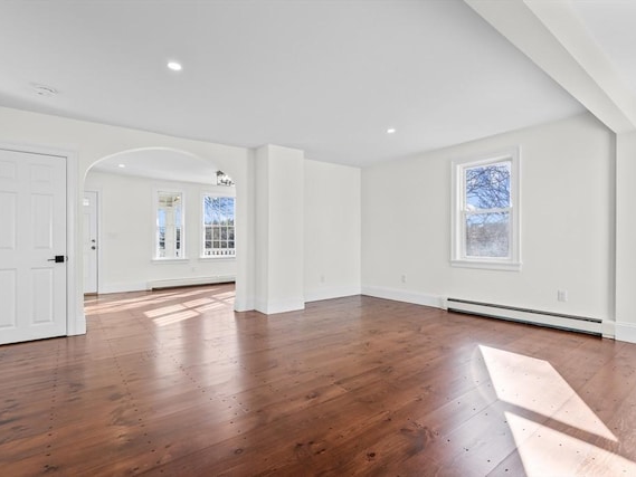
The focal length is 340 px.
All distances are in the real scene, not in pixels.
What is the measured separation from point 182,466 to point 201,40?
274cm

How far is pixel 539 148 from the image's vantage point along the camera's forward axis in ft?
14.7

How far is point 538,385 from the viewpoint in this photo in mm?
2692

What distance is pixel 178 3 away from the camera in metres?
2.11

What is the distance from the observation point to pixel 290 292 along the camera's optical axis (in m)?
5.59

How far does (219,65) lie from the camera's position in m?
2.87

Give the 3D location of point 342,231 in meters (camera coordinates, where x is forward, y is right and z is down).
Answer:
(6.86, 0.49, -0.14)

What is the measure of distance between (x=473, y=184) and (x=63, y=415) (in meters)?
5.51

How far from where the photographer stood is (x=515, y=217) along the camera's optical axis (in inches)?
186

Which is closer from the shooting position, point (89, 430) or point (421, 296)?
point (89, 430)

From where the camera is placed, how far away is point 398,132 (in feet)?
15.5

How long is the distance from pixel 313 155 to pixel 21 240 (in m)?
4.22

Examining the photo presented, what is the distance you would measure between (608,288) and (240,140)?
5098 millimetres

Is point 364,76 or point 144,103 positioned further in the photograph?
point 144,103

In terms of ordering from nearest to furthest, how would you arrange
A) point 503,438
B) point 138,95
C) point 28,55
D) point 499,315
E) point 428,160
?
point 503,438 → point 28,55 → point 138,95 → point 499,315 → point 428,160

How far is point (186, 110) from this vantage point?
3.85 m

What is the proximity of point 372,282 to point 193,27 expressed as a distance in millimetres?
5443

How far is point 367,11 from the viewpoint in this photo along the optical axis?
219cm

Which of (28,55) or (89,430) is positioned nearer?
(89,430)

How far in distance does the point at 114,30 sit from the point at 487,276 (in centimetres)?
516

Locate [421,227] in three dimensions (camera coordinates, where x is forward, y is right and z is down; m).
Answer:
(5.94, 1.81, -0.20)

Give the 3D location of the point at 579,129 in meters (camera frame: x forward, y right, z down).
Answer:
(4.13, 3.16, -1.32)

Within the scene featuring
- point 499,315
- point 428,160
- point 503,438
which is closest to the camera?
point 503,438
